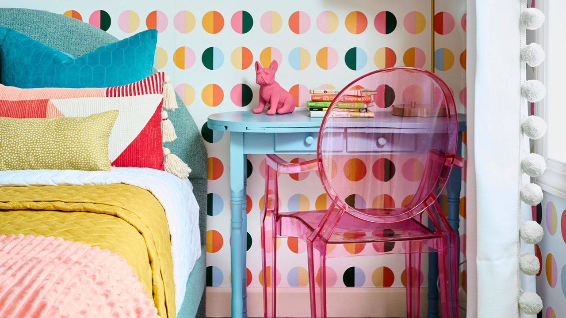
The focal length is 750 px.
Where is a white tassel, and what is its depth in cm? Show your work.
Position in the image: (169, 95)
Edge pixels: (166, 74), (170, 109)
Size in pixels = √((170 - 166)² + (109 - 74)²) = 35 px
True size ≈ 11.0 cm
Distance from the camera = focal length × true size / size in pixels = 750 × 11.0 / 35 = 235.7 cm
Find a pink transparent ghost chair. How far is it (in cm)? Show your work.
Position in the image: (375, 184)
Edge pixels: (273, 317), (436, 76)
Size in pixels = √((436 - 273)² + (317 - 76)²) = 291 px
True size ≈ 77.2 cm
Distance from the camera = focal length × true size / size in pixels = 750 × 77.2 / 291 = 199.0 cm
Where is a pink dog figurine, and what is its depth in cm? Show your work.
Position in the image: (272, 92)
Edge pixels: (257, 62), (282, 113)
Size in pixels = √((282 - 257)² + (113 - 62)²) = 57 px
True size ≈ 18.8 cm
Distance from the camera = focal length × true size / size in pixels = 750 × 18.8 / 57 = 247.4 cm
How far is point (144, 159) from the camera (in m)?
2.224
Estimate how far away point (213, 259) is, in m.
2.689
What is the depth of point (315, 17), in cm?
260.0
